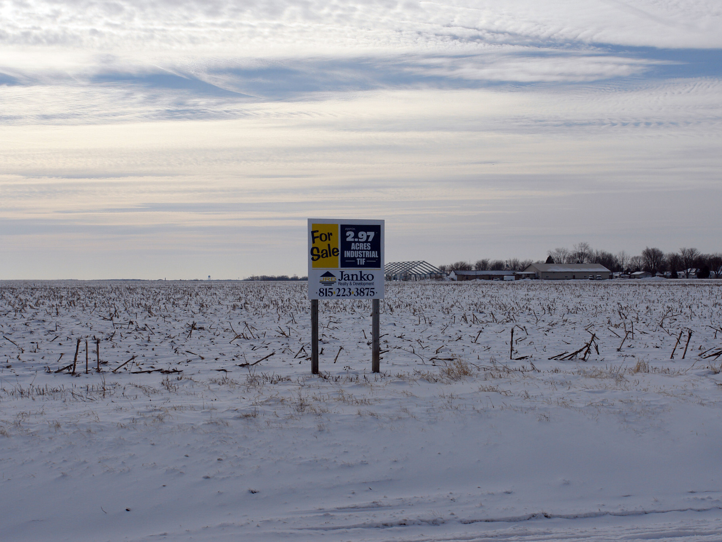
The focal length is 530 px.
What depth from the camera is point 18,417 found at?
7.24 m

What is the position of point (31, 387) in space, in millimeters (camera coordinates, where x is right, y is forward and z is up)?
(-5757, 9130, -2035)

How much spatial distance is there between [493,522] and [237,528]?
8.25 feet

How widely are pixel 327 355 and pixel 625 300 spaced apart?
82.4 feet

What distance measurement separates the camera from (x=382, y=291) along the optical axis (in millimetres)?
11093

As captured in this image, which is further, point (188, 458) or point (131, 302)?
point (131, 302)

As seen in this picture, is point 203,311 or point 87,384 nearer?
point 87,384

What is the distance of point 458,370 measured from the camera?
10596 millimetres

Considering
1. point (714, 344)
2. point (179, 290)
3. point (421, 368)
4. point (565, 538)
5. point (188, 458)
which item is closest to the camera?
point (565, 538)

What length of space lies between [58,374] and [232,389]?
4116 mm

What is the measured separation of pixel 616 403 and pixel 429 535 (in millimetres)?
4550

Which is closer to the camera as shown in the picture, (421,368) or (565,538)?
(565,538)

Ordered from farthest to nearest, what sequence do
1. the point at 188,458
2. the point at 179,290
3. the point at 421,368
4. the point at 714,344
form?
1. the point at 179,290
2. the point at 714,344
3. the point at 421,368
4. the point at 188,458

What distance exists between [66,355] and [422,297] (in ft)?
85.7

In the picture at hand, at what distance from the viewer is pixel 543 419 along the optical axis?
752 centimetres

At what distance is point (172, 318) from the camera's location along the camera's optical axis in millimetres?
20874

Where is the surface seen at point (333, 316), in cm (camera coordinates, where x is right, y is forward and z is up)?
(-111, 2133, -186)

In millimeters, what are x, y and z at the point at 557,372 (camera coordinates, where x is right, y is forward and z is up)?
(4019, 10864, -2092)

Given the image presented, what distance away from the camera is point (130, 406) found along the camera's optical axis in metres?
7.96

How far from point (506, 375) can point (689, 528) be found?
17.6ft

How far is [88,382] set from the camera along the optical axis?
32.8 ft

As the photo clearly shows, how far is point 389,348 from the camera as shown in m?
14.5

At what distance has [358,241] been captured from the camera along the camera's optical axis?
1064cm
